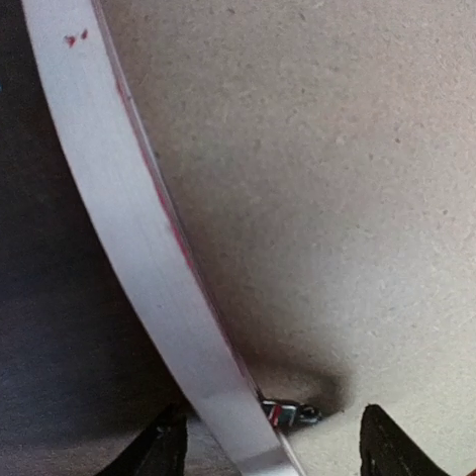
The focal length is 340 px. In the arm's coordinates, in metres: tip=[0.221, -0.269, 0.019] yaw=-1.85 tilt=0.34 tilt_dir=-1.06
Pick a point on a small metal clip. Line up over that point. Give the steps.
Small metal clip: pixel (287, 410)
Going straight down, the gripper lands at: (272, 420)
Offset right in the picture ≈ 0.007 m
Offset up in the picture ≈ -0.003 m
Picture right, in the arm's axes = (cos(yaw), sin(yaw)) = (cos(-1.85), sin(-1.85)) = (-0.276, -0.961)
Picture up, in the arm's axes = (-sin(yaw), cos(yaw)) = (0.961, -0.276)
Move = offset right × picture right + offset up × picture up = 0.007 × (-0.276, -0.961) + (-0.003) × (0.961, -0.276) = (-0.005, -0.006) m
New position = tip + move = (0.221, -0.269) + (-0.005, -0.006) = (0.216, -0.275) m
Length of the move = √((-0.005)² + (-0.006)²) = 0.008 m
Lined up already (within 0.02 m)? 0.008 < 0.02, so yes
